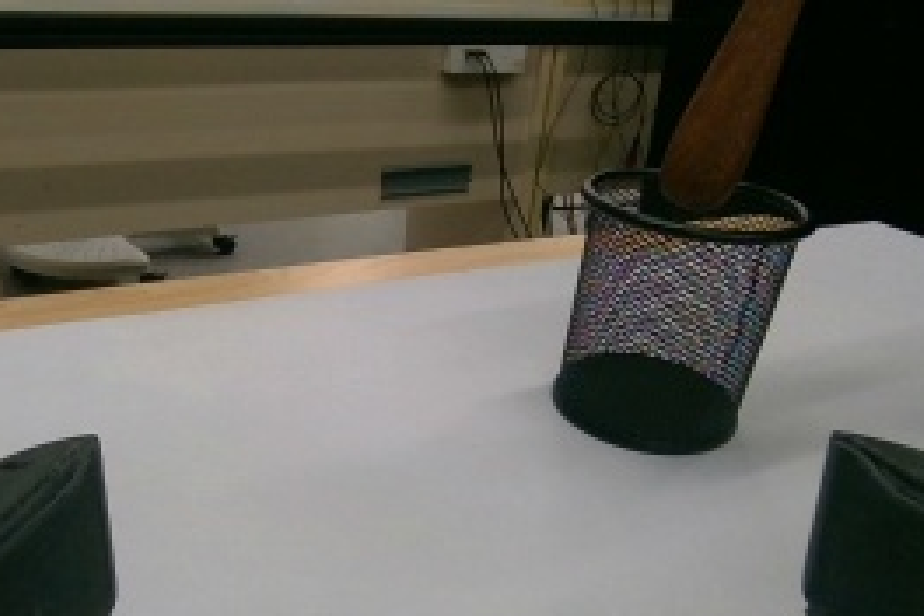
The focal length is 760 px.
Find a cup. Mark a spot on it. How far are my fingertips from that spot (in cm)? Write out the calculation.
Where the fingertips would meet: at (440, 470), depth: about 11.4 cm
Cup: at (680, 271), depth: about 28.1 cm
Ahead = object depth - fingertip depth = 28.1 - 11.4 = 16.7 cm
Right of the fingertips: about 10.3 cm
Down from the fingertips: about -6.3 cm
Distance = sqrt(ahead^2 + right^2 + down^2) = sqrt(16.7^2 + 10.3^2 + (-6.3)^2) = 20.6 cm
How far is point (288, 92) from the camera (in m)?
1.392
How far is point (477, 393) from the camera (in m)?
0.357
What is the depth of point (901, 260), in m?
0.548
